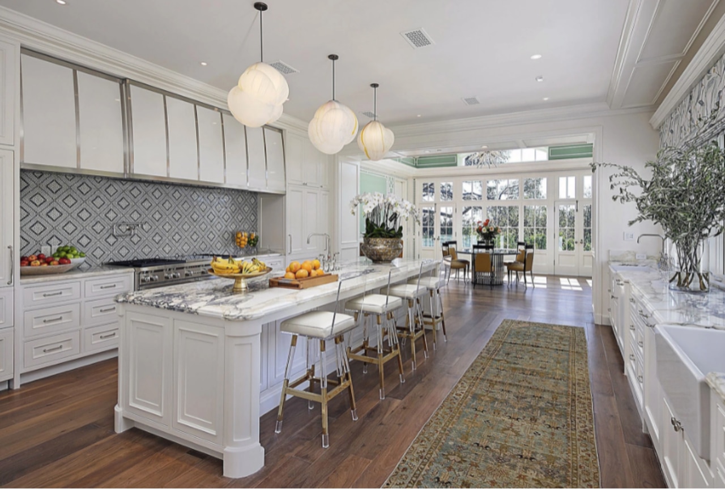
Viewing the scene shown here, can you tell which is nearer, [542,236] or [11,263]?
[11,263]

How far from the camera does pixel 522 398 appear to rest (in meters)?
3.12

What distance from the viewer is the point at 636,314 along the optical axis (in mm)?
2953

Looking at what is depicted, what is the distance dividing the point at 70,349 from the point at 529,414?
12.8 ft

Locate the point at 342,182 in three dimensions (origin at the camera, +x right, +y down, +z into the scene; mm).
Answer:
(-357, -1160, 7438)

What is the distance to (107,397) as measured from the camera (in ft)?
10.3

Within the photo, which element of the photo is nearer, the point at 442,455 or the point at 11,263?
the point at 442,455

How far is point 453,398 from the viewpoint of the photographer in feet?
10.3

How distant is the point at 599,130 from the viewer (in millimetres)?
5488

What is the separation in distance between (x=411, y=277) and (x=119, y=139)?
3498 millimetres

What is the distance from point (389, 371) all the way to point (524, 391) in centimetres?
115

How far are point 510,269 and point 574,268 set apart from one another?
260 centimetres

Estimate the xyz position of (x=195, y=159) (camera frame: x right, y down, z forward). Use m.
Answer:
(-2.00, -1.03, 4.87)

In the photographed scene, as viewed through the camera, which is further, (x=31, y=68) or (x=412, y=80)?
(x=412, y=80)

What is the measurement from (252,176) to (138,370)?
3.64 metres

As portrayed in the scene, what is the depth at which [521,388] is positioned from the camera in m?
3.32

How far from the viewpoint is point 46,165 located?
354cm

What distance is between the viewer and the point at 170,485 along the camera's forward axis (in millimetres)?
2047

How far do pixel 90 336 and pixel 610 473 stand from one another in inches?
167

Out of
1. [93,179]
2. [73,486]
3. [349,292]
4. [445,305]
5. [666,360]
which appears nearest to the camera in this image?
[666,360]

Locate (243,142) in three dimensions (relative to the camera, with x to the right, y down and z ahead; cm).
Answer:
(-163, -140, 557)

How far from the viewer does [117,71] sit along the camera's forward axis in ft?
13.4

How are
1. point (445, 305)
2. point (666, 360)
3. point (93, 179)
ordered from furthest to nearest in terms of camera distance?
point (445, 305)
point (93, 179)
point (666, 360)
